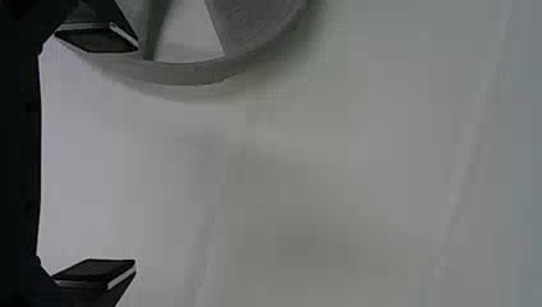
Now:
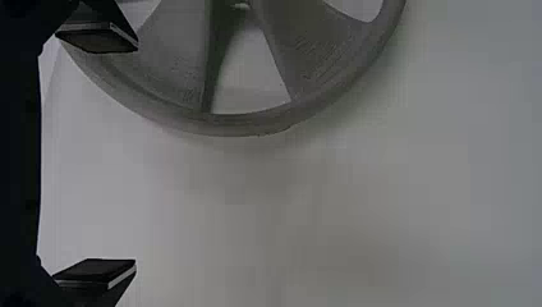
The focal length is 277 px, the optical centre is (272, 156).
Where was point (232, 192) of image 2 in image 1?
[173, 134]
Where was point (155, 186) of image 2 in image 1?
[100, 126]
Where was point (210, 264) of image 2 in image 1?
[153, 196]
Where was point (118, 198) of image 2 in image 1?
[63, 137]
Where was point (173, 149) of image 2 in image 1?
[117, 92]
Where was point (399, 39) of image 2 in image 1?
[320, 9]
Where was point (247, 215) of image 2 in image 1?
[186, 154]
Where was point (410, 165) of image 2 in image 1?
[325, 116]
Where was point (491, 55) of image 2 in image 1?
[391, 30]
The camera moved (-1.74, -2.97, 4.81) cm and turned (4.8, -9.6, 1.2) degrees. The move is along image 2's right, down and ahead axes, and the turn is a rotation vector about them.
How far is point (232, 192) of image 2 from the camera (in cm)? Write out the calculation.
Match in image 1: (173, 134)
Lens distortion: small
With the camera's turn undone = (173, 134) rotated by (-4.8, 9.6, -1.2) degrees = (223, 159)
Parallax in y = 159 - 192 = -33 px
Pixels from centre = 159 - 156 = 3 px
Depth = (focal length * move down - pixels from centre * move ahead) / parallax = (277 * (-2.97) - 3 * 4.81) / (-33) = (-822.69 - 14.43) / (-33) = -837.12 / (-33) = 25.4 cm
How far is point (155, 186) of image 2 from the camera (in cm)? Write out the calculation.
Match in image 1: (100, 126)
Lens distortion: small
With the camera's turn undone = (100, 126) rotated by (-4.8, 9.6, -1.2) degrees = (159, 154)
Parallax in y = 154 - 186 = -32 px
Pixels from centre = 154 - 156 = -2 px
Depth = (focal length * move down - pixels from centre * move ahead) / parallax = (277 * (-2.97) - (-2) * 4.81) / (-32) = (-822.69 - (-9.62)) / (-32) = -813.07 / (-32) = 25.4 cm
